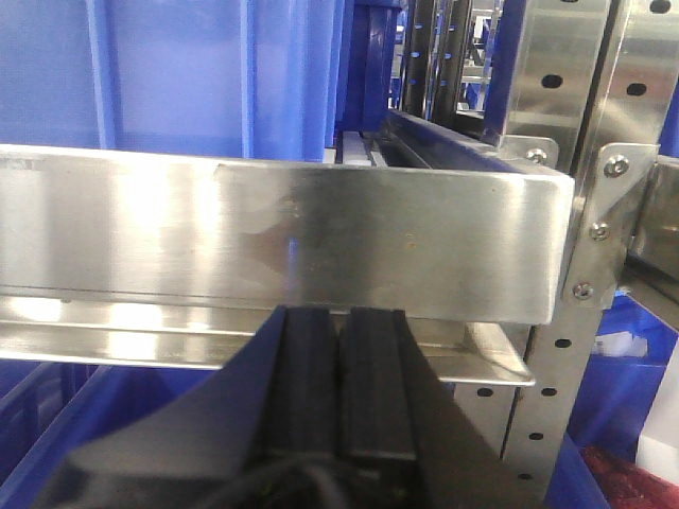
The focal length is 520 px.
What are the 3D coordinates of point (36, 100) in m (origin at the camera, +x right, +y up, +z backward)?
(-0.137, 0.062, -0.249)

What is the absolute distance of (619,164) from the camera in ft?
1.087

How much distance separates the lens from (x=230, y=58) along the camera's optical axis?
242 mm

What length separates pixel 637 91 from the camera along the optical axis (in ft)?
1.109

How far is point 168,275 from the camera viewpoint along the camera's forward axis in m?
0.239

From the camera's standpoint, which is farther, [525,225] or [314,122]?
[314,122]

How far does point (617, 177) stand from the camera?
13.20 inches

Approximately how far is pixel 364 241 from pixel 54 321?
0.157 meters

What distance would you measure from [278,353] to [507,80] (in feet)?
0.979

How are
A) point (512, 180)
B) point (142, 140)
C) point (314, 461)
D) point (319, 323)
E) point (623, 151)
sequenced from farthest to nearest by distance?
1. point (623, 151)
2. point (142, 140)
3. point (512, 180)
4. point (319, 323)
5. point (314, 461)

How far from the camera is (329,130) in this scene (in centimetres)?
30.1

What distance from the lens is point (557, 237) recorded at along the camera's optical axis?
229 mm

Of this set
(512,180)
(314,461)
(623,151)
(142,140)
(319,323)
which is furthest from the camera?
(623,151)

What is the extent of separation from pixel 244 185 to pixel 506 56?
0.678ft

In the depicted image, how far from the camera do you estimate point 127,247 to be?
0.234 metres

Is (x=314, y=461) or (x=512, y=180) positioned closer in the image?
(x=314, y=461)

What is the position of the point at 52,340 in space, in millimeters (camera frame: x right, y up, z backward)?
(-132, -53, -254)

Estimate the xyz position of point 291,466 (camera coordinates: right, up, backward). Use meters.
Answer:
(-0.004, -0.029, -0.065)

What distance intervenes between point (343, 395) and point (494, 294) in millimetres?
171

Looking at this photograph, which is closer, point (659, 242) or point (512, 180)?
point (512, 180)

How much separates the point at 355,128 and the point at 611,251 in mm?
482

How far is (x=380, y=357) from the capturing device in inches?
3.64

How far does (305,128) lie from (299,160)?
0.74 inches
